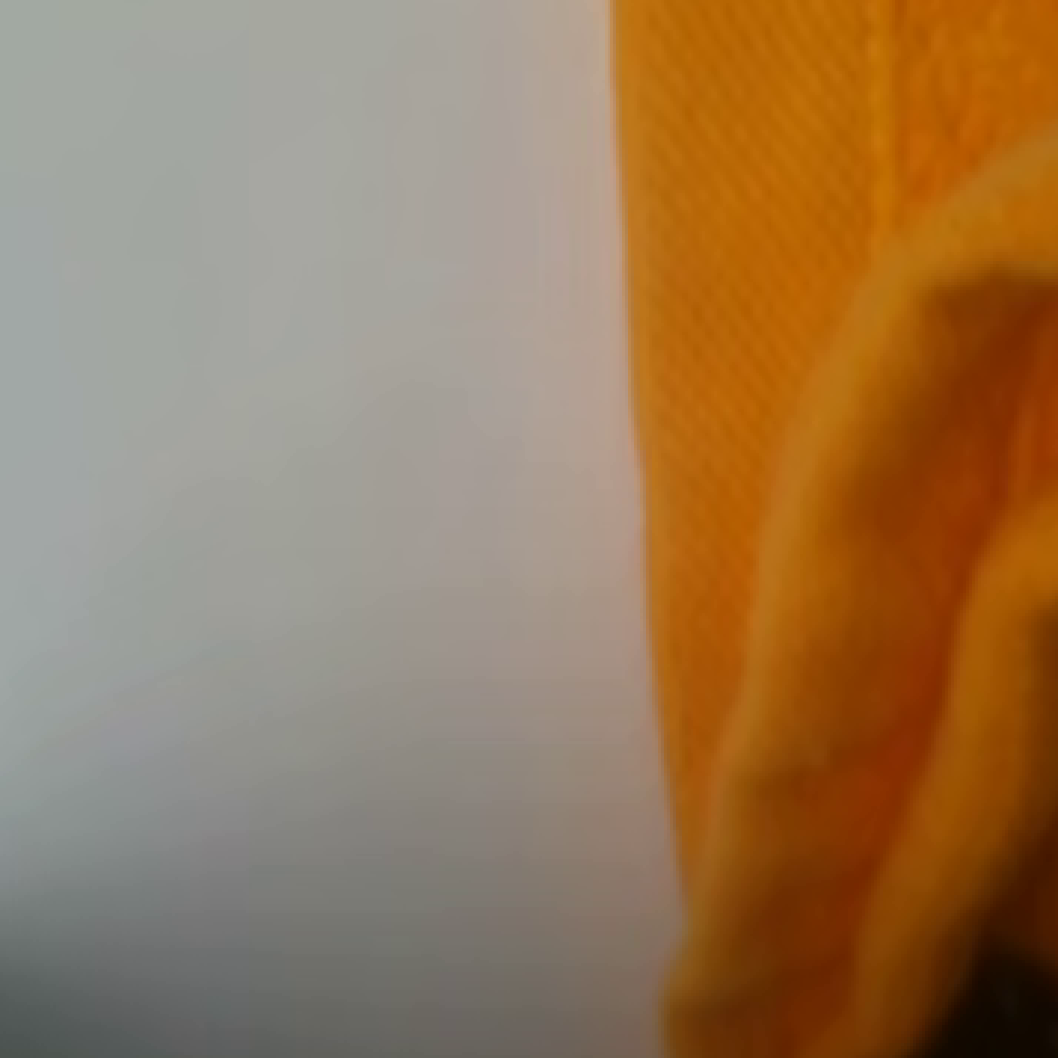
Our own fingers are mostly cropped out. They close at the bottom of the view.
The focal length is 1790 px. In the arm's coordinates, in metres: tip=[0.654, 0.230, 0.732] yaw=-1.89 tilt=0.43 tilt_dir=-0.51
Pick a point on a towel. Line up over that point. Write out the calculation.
Towel: at (958, 478)
Spot straight below the gripper: (311, 1026)
Offset right in the image ≈ 0.039 m
Offset up in the image ≈ 0.038 m
Image right, in the arm's axes = (cos(yaw), sin(yaw)) = (cos(-1.89), sin(-1.89)) = (-0.314, -0.949)
Image up, in the arm's axes = (-sin(yaw), cos(yaw)) = (0.949, -0.314)
Move = offset right × image right + offset up × image up = 0.039 × (-0.314, -0.949) + 0.038 × (0.949, -0.314) = (0.024, -0.049) m
Target = tip + move = (0.654, 0.230) + (0.024, -0.049) = (0.678, 0.181) m
Distance to move = √(0.024² + (-0.049)²) = 0.055 m
Lined up to begin with (within 0.02 m)? 0.055 ≥ 0.02, so no
